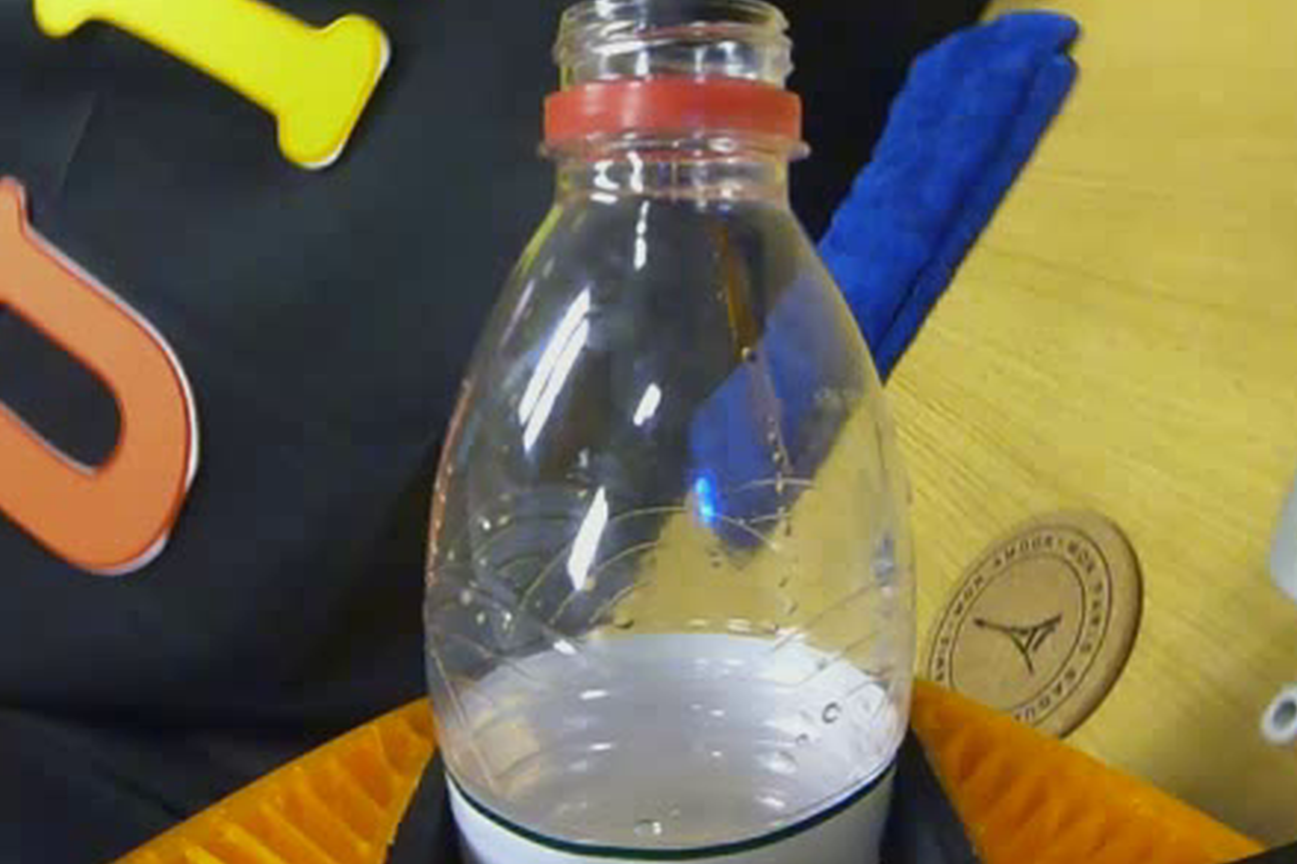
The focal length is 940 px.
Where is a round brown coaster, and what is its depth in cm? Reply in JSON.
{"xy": [1042, 608], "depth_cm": 25.6}
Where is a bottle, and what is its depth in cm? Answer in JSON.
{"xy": [673, 570], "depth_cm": 8.9}
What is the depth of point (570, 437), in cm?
9.2
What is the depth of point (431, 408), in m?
0.612
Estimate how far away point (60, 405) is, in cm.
61.2
